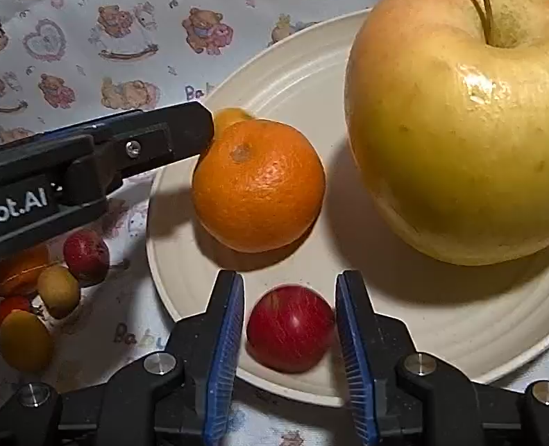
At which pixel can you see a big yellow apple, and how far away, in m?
(484, 122), 0.084 m

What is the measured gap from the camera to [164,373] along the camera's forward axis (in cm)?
8.0

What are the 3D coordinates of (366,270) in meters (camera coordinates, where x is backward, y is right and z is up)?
(-0.151, 0.033, -0.018)

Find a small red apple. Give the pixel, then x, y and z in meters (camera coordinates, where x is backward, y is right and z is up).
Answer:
[291,328], at (-0.115, 0.005, -0.029)

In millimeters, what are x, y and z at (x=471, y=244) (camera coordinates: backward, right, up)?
(-103, 51, -7)

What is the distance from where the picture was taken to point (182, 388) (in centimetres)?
8.0

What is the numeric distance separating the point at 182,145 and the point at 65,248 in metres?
0.098

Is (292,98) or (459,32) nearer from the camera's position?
(459,32)

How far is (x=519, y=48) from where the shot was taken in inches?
3.42

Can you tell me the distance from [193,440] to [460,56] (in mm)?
100

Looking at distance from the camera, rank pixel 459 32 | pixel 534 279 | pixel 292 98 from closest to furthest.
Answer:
1. pixel 459 32
2. pixel 534 279
3. pixel 292 98

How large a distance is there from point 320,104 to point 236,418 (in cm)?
15.0

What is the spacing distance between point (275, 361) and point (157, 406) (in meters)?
0.050

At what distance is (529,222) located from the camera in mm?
92

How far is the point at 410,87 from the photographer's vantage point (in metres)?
0.093

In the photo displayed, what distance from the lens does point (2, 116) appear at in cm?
30.4

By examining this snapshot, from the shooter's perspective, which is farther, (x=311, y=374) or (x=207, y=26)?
(x=207, y=26)

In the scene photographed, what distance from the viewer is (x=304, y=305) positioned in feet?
0.386

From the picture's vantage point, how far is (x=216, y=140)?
16.0 cm
